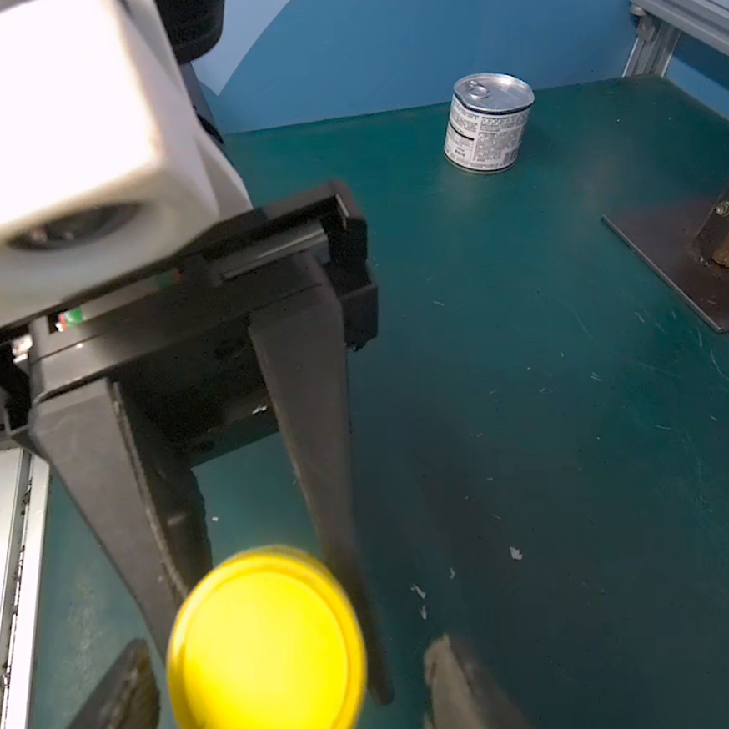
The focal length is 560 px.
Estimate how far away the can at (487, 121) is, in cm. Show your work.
True size ≈ 9.6 cm
Edge pixels: (477, 171), (498, 74)
Apparent size = sqrt((498 - 477)^2 + (171 - 74)^2) = 99 px
Distance from the camera = focal length * true size / apparent size = 560 * 9.6 / 99 = 54.3 cm
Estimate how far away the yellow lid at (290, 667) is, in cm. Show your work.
True size ≈ 3.3 cm
Edge pixels: (167, 667), (365, 667)
Apparent size = 365 - 167 = 198 px
Distance from the camera = focal length * true size / apparent size = 560 * 3.3 / 198 = 9.3 cm
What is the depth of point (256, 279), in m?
0.138
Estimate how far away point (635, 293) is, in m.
0.455
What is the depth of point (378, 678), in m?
0.106
